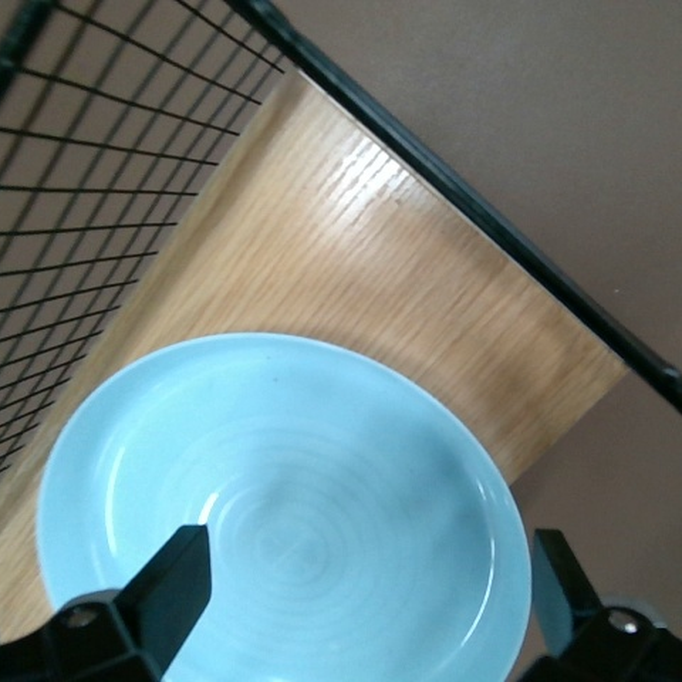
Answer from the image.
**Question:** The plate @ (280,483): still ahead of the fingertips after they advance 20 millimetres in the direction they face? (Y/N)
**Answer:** Y

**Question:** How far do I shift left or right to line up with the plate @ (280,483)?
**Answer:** From here, 39 millimetres left.

